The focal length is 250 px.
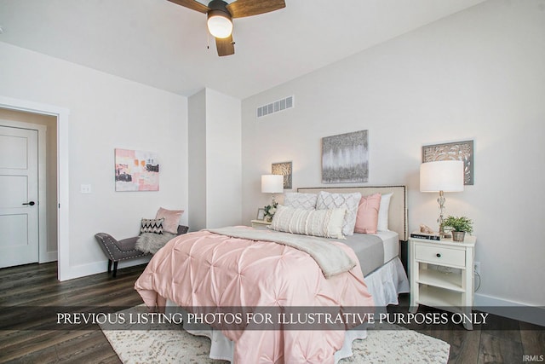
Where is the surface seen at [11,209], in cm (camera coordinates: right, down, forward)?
(-405, 42, 393)

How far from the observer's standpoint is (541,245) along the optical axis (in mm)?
2121

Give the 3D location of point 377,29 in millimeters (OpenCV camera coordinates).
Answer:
(1145, -1660, 2754)

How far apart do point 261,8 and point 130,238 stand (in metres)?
3.55

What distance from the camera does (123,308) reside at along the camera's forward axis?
2.51m

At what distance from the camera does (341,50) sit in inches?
125

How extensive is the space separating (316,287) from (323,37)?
8.79 feet

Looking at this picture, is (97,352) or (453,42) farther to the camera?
(453,42)

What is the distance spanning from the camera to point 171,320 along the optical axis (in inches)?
86.4

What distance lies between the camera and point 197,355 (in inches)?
69.5

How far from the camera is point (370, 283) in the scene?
2.14m

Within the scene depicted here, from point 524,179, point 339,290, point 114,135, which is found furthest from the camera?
point 114,135

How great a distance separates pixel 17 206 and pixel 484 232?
6.22 metres

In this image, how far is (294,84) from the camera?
397cm

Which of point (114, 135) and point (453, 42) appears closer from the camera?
point (453, 42)

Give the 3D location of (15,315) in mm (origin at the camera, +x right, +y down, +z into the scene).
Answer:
(-2386, 1242, 2350)

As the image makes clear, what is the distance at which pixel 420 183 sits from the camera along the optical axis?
248 centimetres

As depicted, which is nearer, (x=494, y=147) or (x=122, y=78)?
(x=494, y=147)

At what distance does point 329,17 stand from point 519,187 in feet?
7.70

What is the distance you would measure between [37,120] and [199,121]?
8.56ft

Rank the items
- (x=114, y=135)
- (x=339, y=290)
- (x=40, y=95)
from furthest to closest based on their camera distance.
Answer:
(x=114, y=135), (x=40, y=95), (x=339, y=290)

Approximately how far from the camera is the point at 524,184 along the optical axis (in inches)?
86.0

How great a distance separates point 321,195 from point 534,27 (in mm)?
2364
